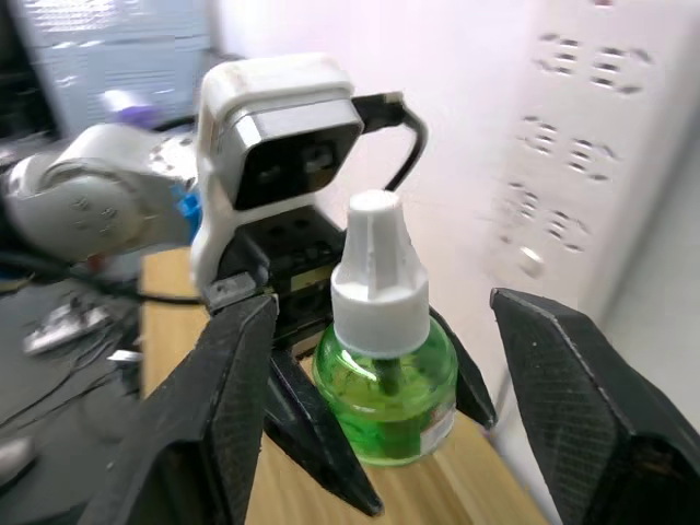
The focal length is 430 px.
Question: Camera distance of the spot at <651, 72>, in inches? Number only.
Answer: 6.9

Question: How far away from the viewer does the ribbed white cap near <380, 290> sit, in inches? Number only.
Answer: 3.9

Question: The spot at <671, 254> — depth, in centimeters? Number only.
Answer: 21.4

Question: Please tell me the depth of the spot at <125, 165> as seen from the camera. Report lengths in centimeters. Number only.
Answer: 21.0

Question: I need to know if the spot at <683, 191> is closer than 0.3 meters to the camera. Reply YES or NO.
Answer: YES.

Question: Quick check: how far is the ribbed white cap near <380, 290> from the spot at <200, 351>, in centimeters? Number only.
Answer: 4.2

